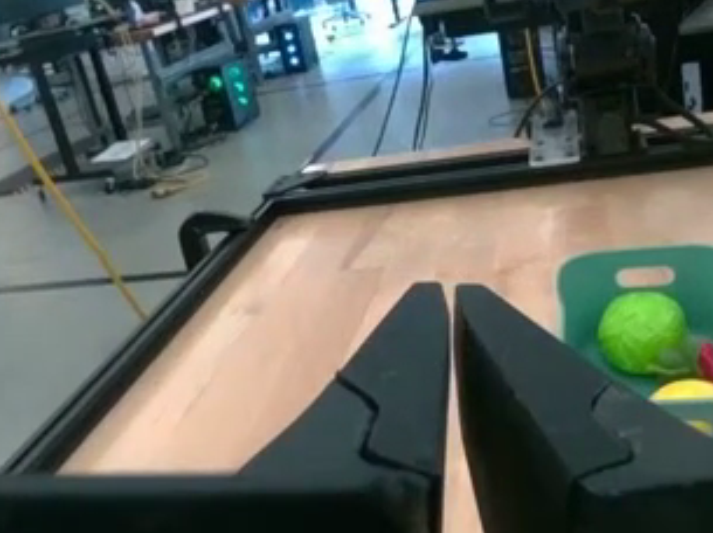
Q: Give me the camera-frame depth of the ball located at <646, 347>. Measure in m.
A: 0.405 m
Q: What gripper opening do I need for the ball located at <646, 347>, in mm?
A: 48 mm
